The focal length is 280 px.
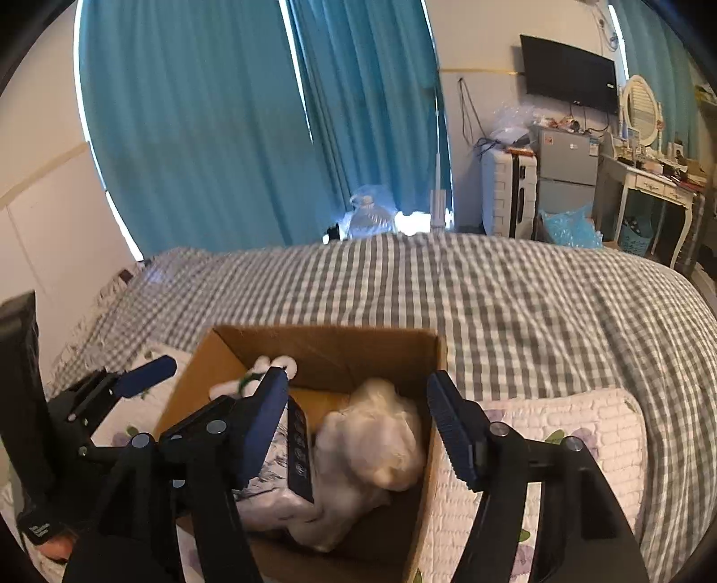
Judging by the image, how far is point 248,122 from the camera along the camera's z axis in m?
1.130

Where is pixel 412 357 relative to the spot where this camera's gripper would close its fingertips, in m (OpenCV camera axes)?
(0.042, 0.007, 0.080)

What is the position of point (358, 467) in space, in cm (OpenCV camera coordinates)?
(0.1, 11.4, 16.6)

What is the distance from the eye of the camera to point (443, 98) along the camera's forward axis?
1387 millimetres

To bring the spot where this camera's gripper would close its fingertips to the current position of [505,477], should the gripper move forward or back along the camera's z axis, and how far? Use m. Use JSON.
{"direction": "back", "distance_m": 0.076}

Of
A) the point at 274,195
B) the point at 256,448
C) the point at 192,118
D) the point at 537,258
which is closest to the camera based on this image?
the point at 256,448

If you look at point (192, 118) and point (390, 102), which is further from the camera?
point (390, 102)

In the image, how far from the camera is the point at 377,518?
0.582 feet

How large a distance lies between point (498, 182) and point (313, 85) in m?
1.432

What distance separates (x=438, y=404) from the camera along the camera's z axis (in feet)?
0.323

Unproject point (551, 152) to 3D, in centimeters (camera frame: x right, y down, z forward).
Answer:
(105.3, -80.7, 106.0)

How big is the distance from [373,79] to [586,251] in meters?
1.830

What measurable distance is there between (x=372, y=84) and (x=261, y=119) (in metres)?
0.855

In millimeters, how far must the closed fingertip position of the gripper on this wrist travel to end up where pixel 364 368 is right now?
111

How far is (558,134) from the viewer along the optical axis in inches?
38.74

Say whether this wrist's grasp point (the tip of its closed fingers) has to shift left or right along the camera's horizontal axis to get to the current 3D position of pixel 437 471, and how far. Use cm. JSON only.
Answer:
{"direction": "right", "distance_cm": 4.2}

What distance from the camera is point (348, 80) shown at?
149.8 cm

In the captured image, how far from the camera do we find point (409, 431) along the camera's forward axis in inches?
6.62

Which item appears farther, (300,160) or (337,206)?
(337,206)

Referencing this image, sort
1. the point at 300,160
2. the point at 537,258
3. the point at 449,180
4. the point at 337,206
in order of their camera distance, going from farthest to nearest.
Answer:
the point at 337,206
the point at 449,180
the point at 300,160
the point at 537,258

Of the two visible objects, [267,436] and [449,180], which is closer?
[267,436]

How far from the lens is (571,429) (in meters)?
0.189

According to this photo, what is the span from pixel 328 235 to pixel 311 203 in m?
0.271

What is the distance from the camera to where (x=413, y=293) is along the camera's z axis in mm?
353

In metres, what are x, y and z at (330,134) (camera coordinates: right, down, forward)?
(-0.205, -1.225, 1.769)

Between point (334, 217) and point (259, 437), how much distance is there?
2.164m

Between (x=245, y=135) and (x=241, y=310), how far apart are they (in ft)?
3.869
